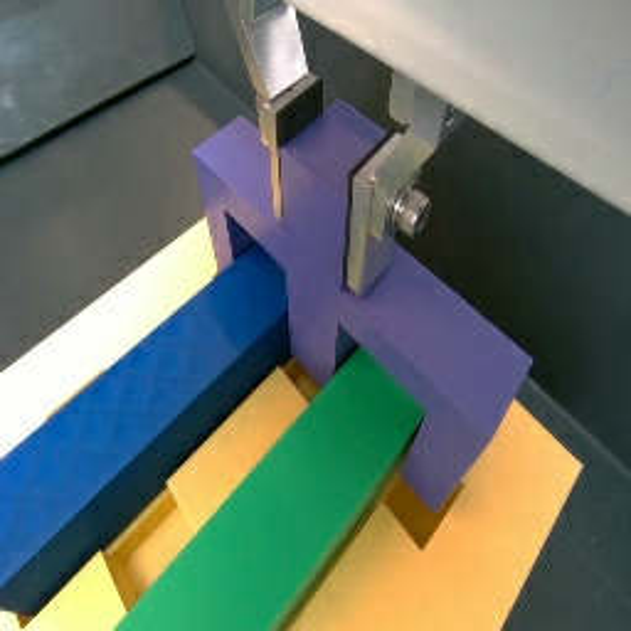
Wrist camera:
> What's the z-distance of the spot at <602, 292> from the camera, in m? Round it. Reply in plain English.
The camera is separated from the spot at <602, 292> by 0.22 m.
> What's the z-distance of the spot at <119, 25> from the camera, in m? Round it. Reply in plain English.
The camera is separated from the spot at <119, 25> by 0.40 m.
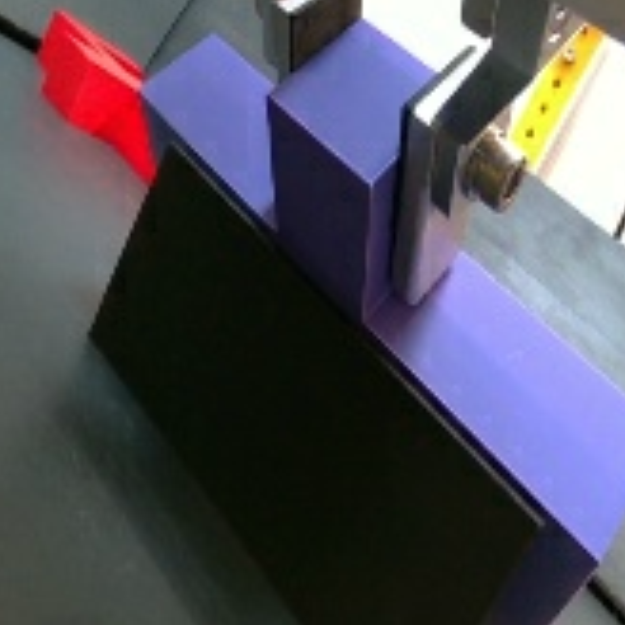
> What's the z-distance of the spot at <466, 177> from the camera, in m? Round it. Reply in plain English.
The camera is separated from the spot at <466, 177> by 0.11 m.
> What's the z-distance of the spot at <211, 146> from the camera, in m? Round it. Reply in plain English.
The camera is separated from the spot at <211, 146> by 0.17 m.
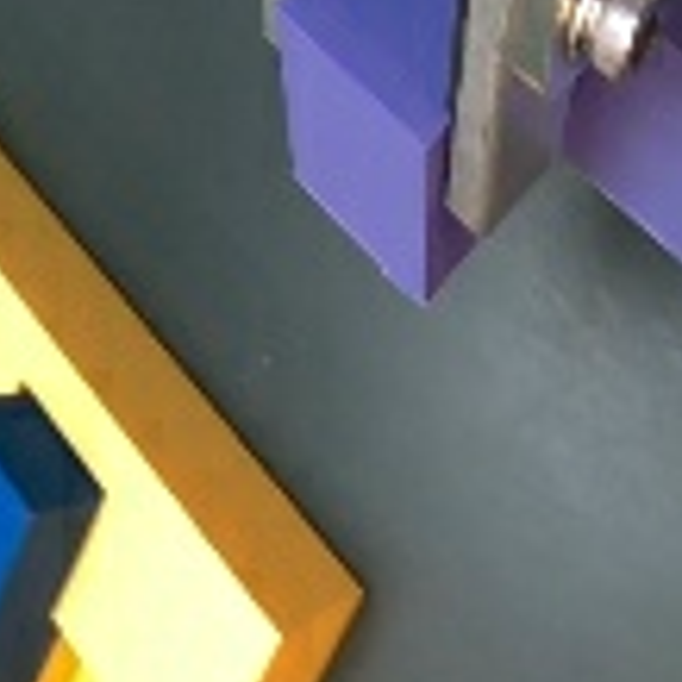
> What's the z-distance of the spot at <278, 447> from the camera, in m? Round it. Reply in plain English.
The camera is separated from the spot at <278, 447> by 0.31 m.
> What's the z-distance of the spot at <153, 534> from the camera, in m? Round it. Reply in plain English.
The camera is separated from the spot at <153, 534> by 0.27 m.
